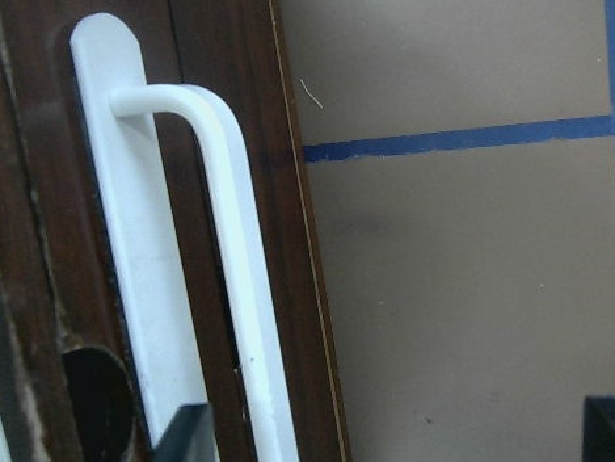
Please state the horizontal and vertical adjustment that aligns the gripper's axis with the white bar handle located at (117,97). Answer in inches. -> 2.9 left, 3.3 up
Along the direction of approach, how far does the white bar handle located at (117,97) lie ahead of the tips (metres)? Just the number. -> 0.011
